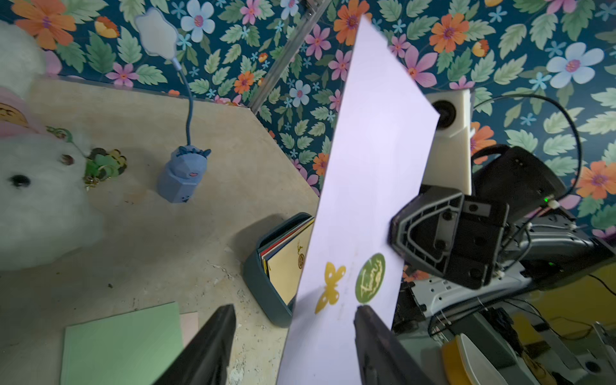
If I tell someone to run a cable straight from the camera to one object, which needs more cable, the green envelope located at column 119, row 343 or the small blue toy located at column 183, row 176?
the small blue toy
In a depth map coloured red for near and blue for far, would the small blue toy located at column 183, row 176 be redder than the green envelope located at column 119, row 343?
no
